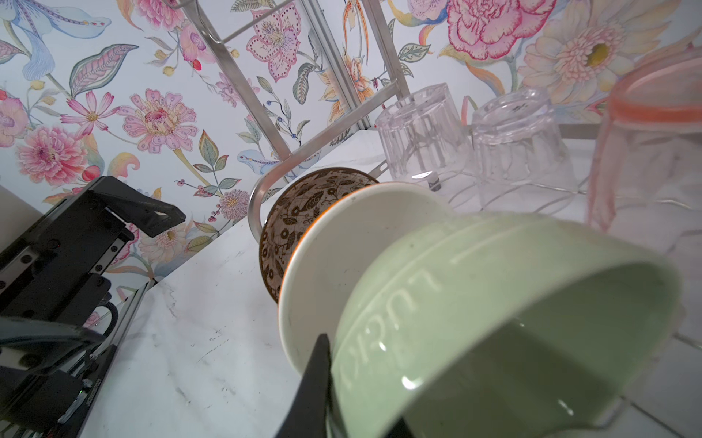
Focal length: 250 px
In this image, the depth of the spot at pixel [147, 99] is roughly 572 mm.
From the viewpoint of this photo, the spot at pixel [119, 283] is 644 mm away.
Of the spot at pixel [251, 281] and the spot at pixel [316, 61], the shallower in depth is the spot at pixel [251, 281].
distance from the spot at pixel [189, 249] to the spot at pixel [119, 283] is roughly 179 mm
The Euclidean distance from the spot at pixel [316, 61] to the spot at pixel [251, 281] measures 589 mm.
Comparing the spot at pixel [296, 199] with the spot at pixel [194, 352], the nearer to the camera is the spot at pixel [296, 199].
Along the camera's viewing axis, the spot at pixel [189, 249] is 695 mm out.
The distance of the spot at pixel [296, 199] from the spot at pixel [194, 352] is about 303 mm.
